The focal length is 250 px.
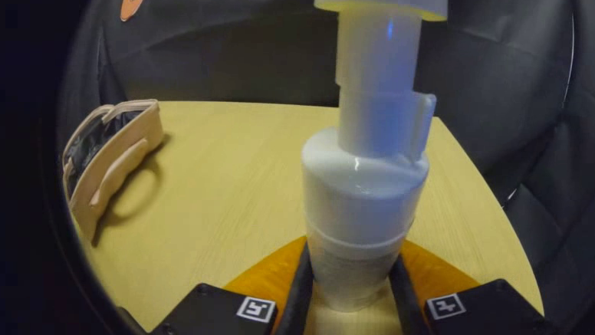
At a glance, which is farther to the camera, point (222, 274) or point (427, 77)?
point (427, 77)

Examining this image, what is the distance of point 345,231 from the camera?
9.2 cm

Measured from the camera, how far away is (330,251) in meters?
0.105

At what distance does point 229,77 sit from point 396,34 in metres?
0.598

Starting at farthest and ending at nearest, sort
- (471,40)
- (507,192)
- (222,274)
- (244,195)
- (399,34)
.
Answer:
1. (507,192)
2. (471,40)
3. (244,195)
4. (222,274)
5. (399,34)

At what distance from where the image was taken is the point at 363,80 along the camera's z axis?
0.230ft

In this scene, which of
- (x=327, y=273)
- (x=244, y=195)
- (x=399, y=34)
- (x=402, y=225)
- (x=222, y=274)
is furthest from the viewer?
(x=244, y=195)

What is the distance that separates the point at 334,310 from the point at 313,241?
3.72 inches

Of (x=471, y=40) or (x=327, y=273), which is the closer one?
(x=327, y=273)

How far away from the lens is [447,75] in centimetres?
45.3

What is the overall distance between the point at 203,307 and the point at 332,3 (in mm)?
130

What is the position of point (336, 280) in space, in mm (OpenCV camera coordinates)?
(18, 68, 120)

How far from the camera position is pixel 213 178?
0.318 m

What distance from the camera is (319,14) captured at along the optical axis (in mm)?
437

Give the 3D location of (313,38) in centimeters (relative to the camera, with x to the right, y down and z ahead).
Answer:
(2.2, -31.3, 47.6)

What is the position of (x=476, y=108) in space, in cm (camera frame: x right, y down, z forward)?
(42.6, -16.2, 47.9)

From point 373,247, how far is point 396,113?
0.060 m

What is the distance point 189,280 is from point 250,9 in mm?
578

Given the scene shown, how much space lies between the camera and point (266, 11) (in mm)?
455

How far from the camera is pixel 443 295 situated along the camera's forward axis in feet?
0.256

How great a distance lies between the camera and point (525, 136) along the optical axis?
479 mm

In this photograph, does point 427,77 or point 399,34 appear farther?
point 427,77
